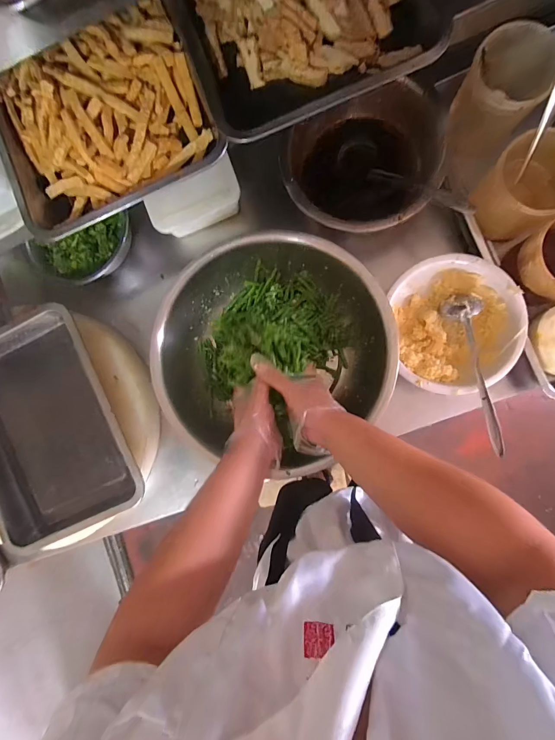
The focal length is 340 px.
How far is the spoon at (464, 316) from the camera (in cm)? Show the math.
Edge pixels: (445, 300), (504, 451)
True span across the view ~ 26.6 cm
Span in pixels = sqrt((504 - 445)**2 + (451 - 300)**2) = 162 px
Distance = focal length * true span / span in pixels = 340 * 26.6 / 162 = 55.8 cm
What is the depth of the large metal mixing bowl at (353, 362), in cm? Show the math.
Edge pixels: (150, 354), (398, 354)
True span across the view ~ 43.3 cm
Span in pixels = 398 - 150 = 248 px
Distance = focal length * true span / span in pixels = 340 * 43.3 / 248 = 59.4 cm
